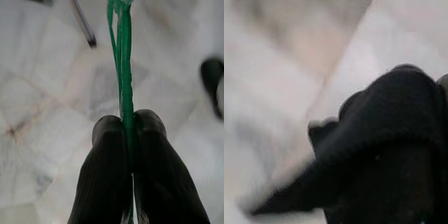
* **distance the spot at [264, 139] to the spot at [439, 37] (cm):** 45.0
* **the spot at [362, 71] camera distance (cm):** 74.1
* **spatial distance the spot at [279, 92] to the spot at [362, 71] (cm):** 18.6
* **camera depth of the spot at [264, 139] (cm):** 72.5
